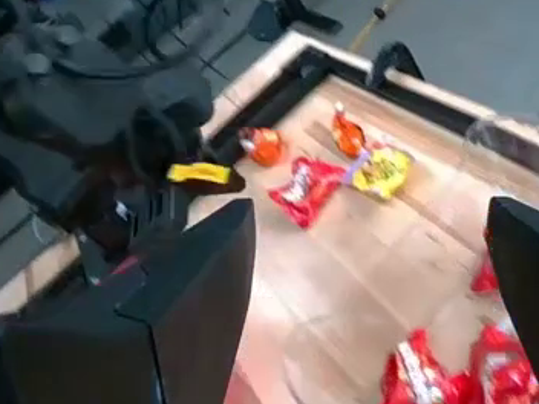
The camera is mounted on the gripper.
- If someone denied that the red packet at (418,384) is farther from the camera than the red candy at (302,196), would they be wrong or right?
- Right
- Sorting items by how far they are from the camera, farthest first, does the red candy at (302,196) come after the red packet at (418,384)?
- No
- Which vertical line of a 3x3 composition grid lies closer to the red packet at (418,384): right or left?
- Right
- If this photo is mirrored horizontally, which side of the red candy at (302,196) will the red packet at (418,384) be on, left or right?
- Left
